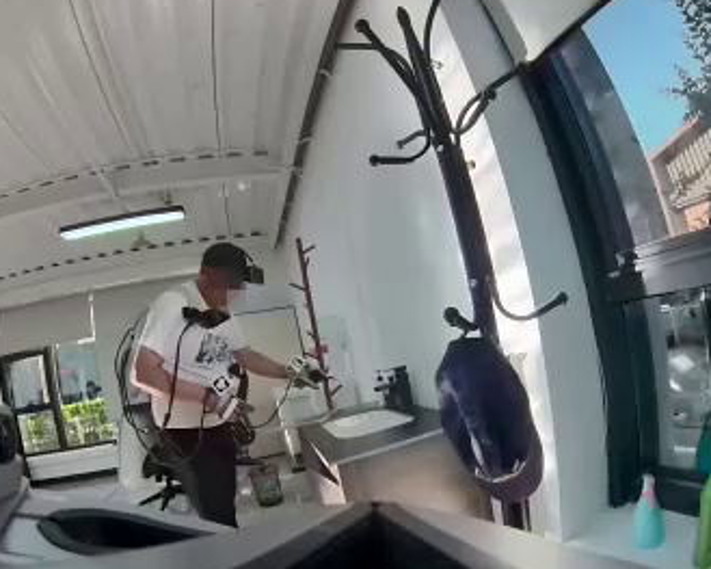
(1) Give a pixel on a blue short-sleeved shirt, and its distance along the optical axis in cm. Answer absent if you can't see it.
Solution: absent
